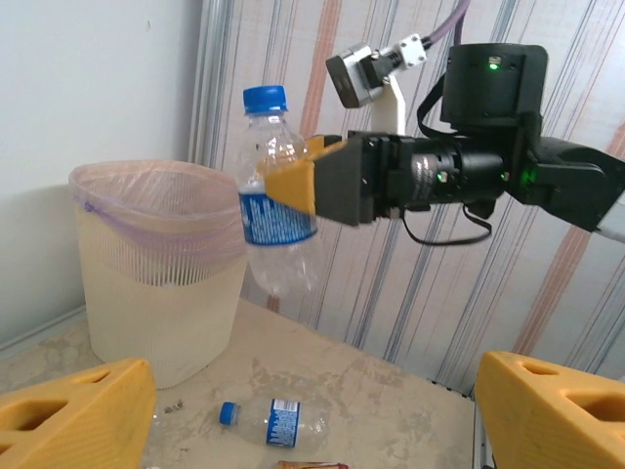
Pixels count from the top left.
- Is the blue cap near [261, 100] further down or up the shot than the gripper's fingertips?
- up
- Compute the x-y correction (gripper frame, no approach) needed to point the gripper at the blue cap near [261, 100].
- left by 0.036 m and up by 0.037 m
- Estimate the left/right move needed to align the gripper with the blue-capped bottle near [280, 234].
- left by 0.023 m
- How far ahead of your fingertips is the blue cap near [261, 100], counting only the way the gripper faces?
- approximately 0.215 m
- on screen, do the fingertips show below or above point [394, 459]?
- above
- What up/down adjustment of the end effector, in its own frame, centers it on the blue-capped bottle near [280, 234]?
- down by 0.054 m
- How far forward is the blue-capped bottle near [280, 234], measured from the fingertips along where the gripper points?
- approximately 0.185 m
